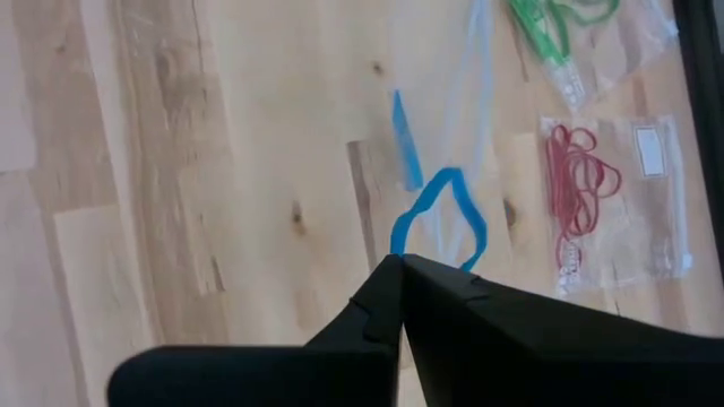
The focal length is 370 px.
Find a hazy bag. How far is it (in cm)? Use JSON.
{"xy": [614, 165], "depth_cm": 35.1}
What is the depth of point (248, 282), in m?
0.287
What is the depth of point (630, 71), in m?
0.358
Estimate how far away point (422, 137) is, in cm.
31.7
